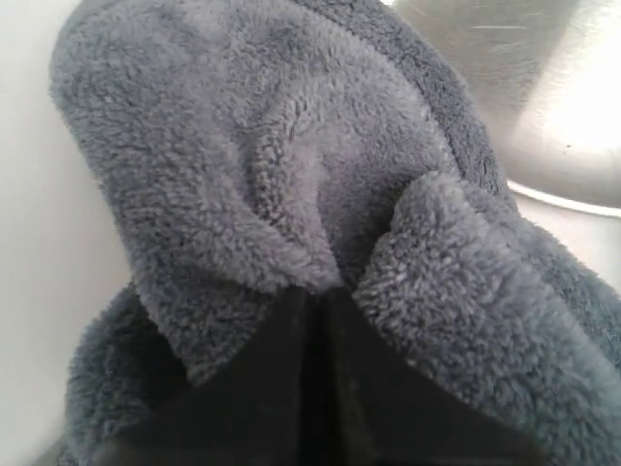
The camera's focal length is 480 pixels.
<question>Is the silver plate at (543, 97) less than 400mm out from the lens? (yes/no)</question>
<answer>yes</answer>
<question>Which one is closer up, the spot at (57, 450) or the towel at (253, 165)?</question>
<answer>the towel at (253, 165)</answer>
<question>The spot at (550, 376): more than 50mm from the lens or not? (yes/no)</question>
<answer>yes</answer>
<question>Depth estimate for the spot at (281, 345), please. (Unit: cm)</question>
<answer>8.7cm</answer>
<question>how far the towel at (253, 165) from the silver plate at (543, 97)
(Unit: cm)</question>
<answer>11.9cm</answer>
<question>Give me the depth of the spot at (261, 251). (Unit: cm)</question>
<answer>11.0cm</answer>
